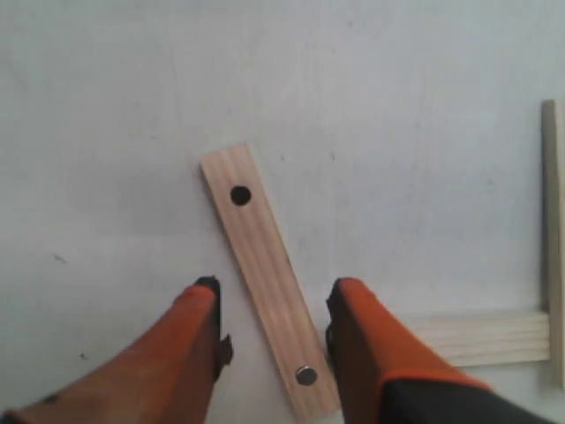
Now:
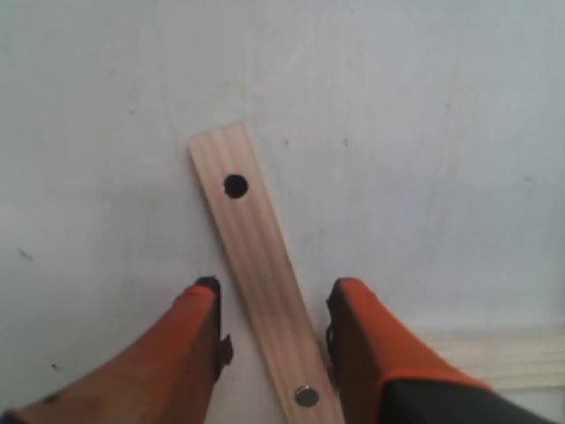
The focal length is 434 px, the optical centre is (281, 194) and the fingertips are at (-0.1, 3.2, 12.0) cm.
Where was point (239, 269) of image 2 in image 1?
[245, 266]
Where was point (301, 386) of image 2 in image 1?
[301, 366]
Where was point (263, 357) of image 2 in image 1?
[267, 341]
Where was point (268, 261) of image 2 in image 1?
[270, 258]
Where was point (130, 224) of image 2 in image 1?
[149, 231]
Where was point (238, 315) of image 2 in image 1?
[244, 306]
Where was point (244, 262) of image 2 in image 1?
[249, 260]
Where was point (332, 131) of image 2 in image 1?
[321, 147]
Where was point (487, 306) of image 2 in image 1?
[463, 293]
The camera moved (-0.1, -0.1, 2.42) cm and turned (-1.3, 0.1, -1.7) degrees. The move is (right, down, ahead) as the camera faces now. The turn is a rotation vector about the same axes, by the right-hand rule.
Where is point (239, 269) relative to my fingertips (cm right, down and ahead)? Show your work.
In image 1: (245, 266)
Lens distortion: small
Corrected for the turn = (245, 266) rotated by (1.3, -0.1, 1.7) degrees = (242, 255)
Shift in y = 255 − 269 = -14 px
Pixels from centre = 255 − 194 = 61 px
Depth = (focal length × move down − pixels from centre × move ahead) / shift = (434 × (-0.1) − 61 × 2.42) / (-14) = (-43.4 − 147.62) / (-14) = -191.02 / (-14) = 13.6 cm
Right of the camera = (x − centre x) × depth / focal length = (239 − 281) × 13.6 / 434 = -1.3 cm
Down from the camera = (y − centre y) × depth / focal length = (269 − 194) × 13.6 / 434 = 2.4 cm
Offset = (right, down, depth) − fingertips = (-1.3, 2.4, 13.6) − (-0.1, 3.2, 12.0) = (-1.2, -0.8, 1.6) cm
Between the fingers? no
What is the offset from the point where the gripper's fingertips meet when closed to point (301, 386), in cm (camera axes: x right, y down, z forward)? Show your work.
In image 1: (301, 366)
Lens distortion: small
Corrected for the turn = (301, 366) rotated by (1.3, -0.1, 1.7) degrees = (295, 355)
Shift in y = 355 − 386 = -31 px
Pixels from centre = 355 − 194 = 161 px
Depth = (focal length × move down − pixels from centre × move ahead) / shift = (434 × (-0.1) − 161 × 2.42) / (-31) = (-43.4 − 389.62) / (-31) = -433.02 / (-31) = 14.0 cm
Right of the camera = (x − centre x) × depth / focal length = (301 − 281) × 14.0 / 434 = 0.6 cm
Down from the camera = (y − centre y) × depth / focal length = (386 − 194) × 14.0 / 434 = 6.2 cm
Offset = (right, down, depth) − fingertips = (0.6, 6.2, 14.0) − (-0.1, 3.2, 12.0) = (0.7, 3.0, 2.0) cm
Between the fingers? no
